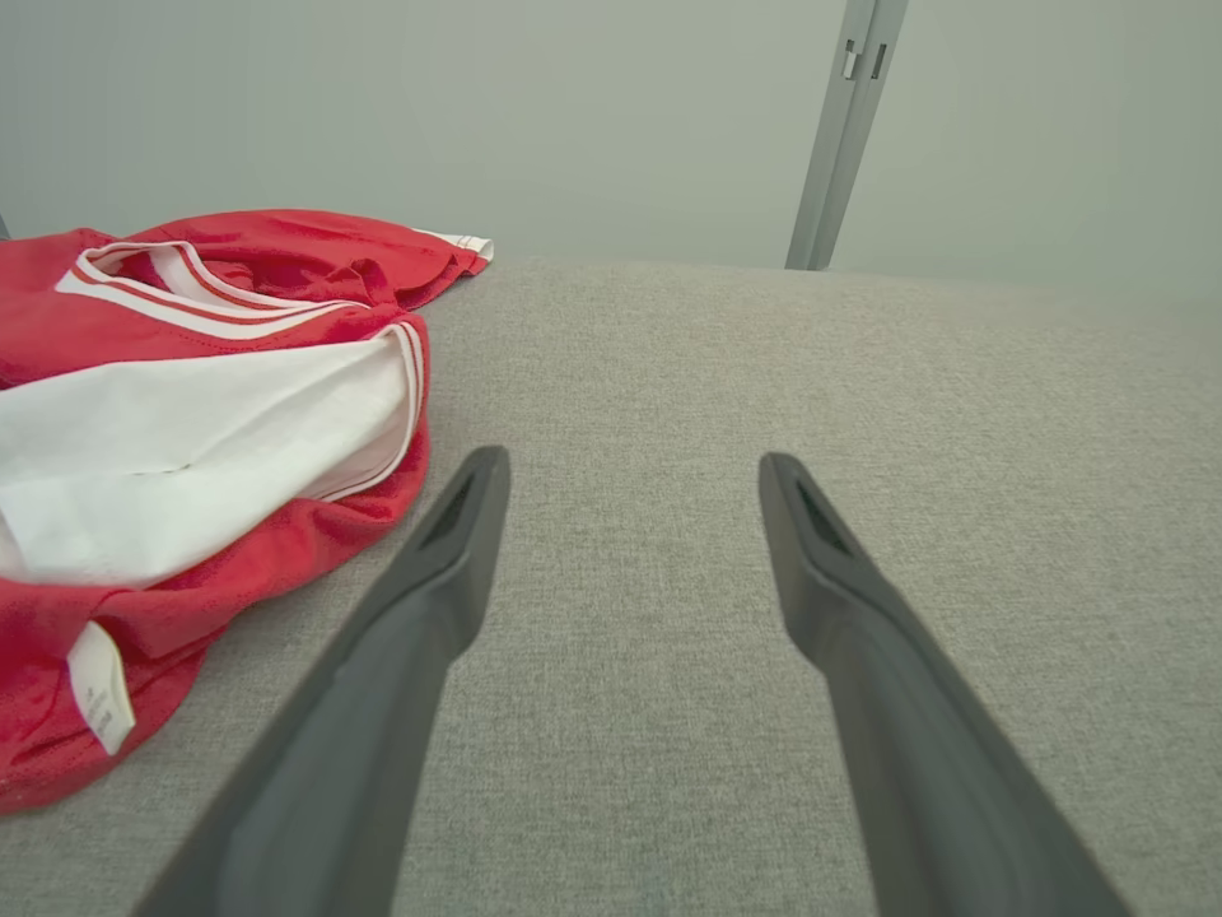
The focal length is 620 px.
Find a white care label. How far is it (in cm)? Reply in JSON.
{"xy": [94, 653], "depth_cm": 15.1}
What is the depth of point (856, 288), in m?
0.44
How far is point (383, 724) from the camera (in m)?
0.07
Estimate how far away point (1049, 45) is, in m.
0.64
